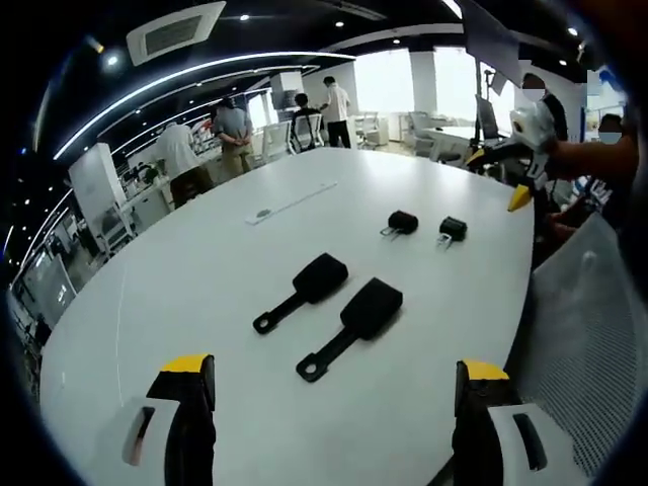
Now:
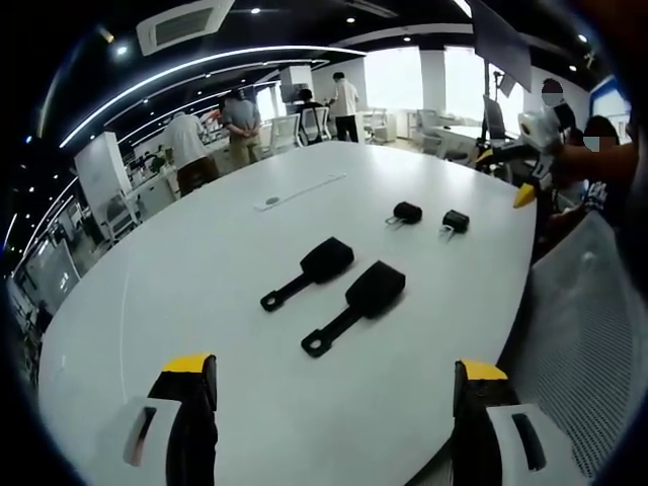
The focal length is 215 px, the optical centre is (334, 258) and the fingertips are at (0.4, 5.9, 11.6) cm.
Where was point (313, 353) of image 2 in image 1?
[309, 378]
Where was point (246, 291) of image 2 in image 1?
[239, 308]
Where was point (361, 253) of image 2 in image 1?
[356, 268]
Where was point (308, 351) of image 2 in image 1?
[303, 376]
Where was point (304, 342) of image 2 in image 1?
[299, 367]
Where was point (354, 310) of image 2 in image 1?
[350, 331]
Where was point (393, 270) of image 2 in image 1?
[389, 288]
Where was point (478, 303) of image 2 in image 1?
[479, 315]
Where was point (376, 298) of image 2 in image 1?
[372, 318]
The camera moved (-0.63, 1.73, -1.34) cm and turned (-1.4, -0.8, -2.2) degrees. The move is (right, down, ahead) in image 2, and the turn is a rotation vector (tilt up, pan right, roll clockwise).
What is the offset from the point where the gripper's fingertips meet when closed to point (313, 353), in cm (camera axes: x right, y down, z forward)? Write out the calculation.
In image 1: (309, 378)
Lens distortion: too large to triangulate
Estimated depth: about 23.3 cm
Right of the camera: about -2.4 cm
Down from the camera: about 11.1 cm
Offset = (right, down, depth) - fingertips = (-2.4, 11.1, 23.3) - (0.4, 5.9, 11.6) = (-2.8, 5.2, 11.7) cm
Between the fingers? no
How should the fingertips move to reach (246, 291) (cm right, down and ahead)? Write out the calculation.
In image 1: (239, 308)
Lens distortion: too large to triangulate
Estimated depth: about 32.6 cm
Right of the camera: about -14.2 cm
Down from the camera: about 5.3 cm
Offset = (right, down, depth) - fingertips = (-14.2, 5.3, 32.6) - (0.4, 5.9, 11.6) = (-14.6, -0.6, 21.0) cm
Between the fingers? no
